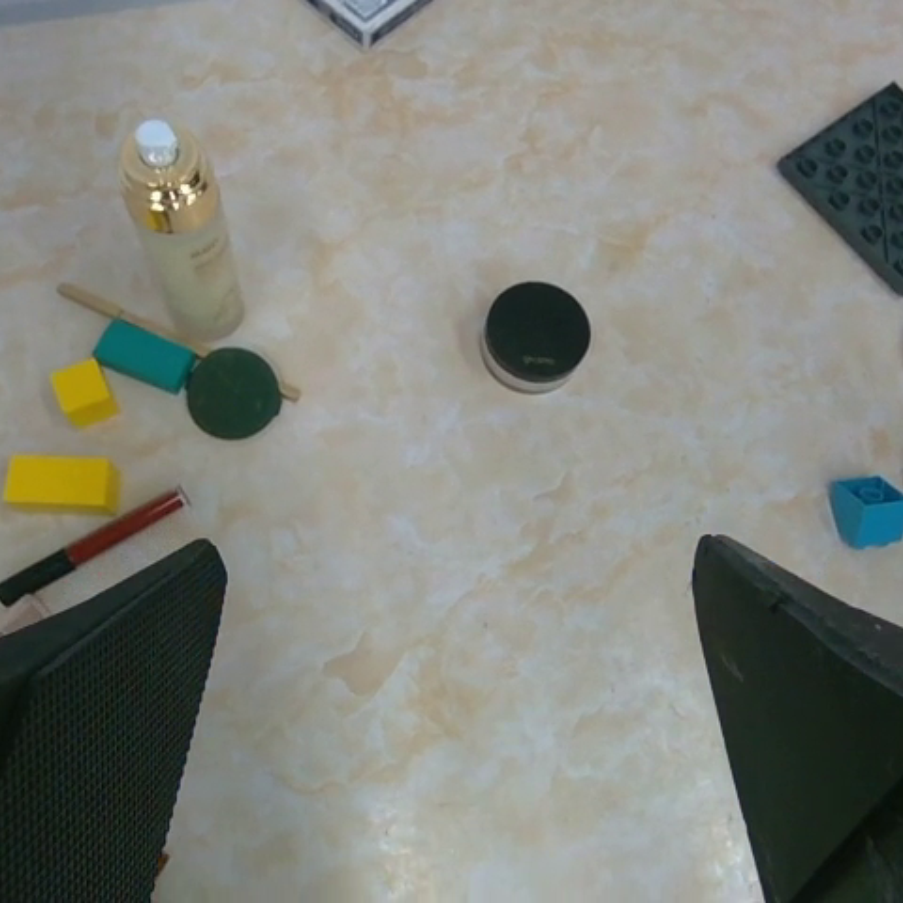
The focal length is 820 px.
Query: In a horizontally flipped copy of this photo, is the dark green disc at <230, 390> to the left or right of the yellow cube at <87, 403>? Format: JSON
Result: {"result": "left"}
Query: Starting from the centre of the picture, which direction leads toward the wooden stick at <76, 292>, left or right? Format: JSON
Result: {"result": "left"}
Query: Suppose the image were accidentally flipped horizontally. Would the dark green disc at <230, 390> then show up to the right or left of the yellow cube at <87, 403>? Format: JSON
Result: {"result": "left"}
